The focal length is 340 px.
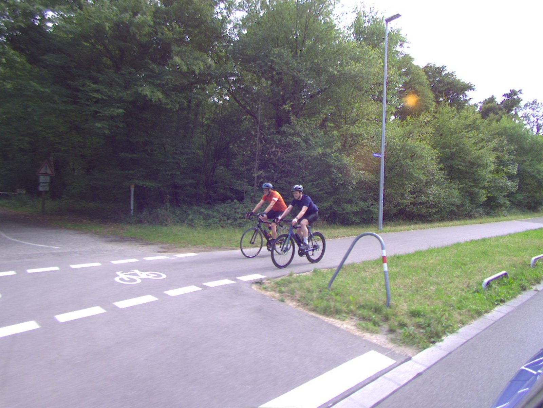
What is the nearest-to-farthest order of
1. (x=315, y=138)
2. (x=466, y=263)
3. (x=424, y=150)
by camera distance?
(x=466, y=263), (x=315, y=138), (x=424, y=150)

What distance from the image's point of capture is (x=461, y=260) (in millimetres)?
8344

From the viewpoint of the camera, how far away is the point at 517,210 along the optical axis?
32533 mm

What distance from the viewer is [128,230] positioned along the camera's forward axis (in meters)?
11.7

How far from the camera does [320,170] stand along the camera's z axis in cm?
1544

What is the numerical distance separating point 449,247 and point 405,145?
8.80 metres

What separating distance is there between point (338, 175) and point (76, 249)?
10.8m

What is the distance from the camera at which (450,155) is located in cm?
2558

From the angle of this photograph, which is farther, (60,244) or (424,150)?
(424,150)

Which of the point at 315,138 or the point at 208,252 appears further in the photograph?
the point at 315,138

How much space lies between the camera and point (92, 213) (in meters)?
15.9

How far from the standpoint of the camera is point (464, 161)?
22.4m

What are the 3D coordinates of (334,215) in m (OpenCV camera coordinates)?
(3.20, 0.56, 17.35)

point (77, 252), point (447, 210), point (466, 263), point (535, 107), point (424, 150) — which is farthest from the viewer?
point (535, 107)

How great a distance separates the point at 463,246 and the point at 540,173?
31658mm

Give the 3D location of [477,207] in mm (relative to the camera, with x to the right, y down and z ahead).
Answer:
(14682, 250, 24481)

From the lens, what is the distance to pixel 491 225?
1889 cm

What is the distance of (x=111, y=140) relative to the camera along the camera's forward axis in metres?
16.1

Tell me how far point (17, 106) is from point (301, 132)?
1082 centimetres

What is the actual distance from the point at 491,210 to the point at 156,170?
85.3 ft

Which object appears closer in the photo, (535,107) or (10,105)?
(10,105)

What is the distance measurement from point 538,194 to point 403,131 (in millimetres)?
32636

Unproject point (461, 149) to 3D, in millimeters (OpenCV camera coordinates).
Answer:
(13462, -3723, 24235)
